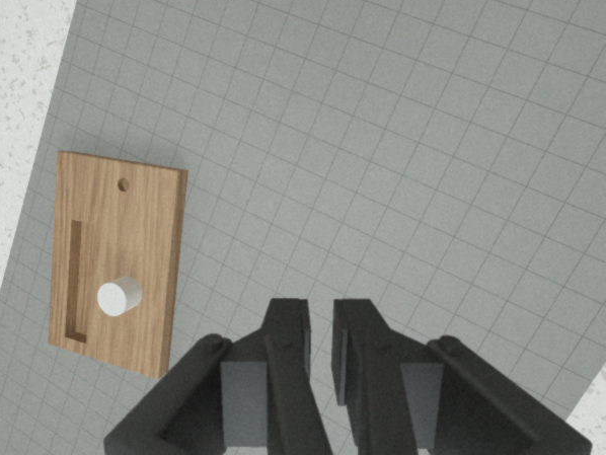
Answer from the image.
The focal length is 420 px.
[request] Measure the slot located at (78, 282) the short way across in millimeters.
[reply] 13 mm
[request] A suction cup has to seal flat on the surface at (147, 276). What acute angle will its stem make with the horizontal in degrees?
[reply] 90 deg
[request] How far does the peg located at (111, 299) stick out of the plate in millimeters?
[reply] 12 mm
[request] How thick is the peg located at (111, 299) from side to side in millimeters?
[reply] 15 mm
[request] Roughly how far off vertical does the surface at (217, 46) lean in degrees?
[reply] 90 deg
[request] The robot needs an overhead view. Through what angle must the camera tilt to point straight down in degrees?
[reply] 17 deg
